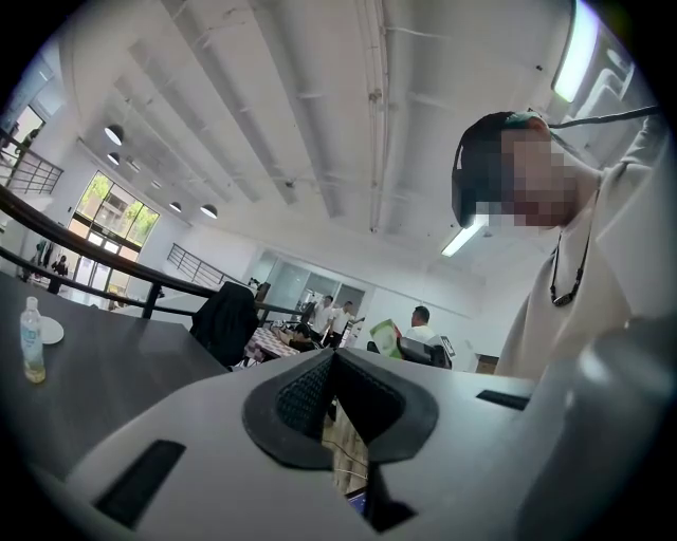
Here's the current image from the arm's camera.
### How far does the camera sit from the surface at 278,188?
260.7 cm

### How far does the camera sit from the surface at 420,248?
246.0 cm

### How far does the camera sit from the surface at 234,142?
185.5 cm

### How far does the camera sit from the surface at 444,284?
223.6 cm

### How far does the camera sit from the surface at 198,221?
373.0 cm

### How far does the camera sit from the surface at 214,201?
350.7 cm

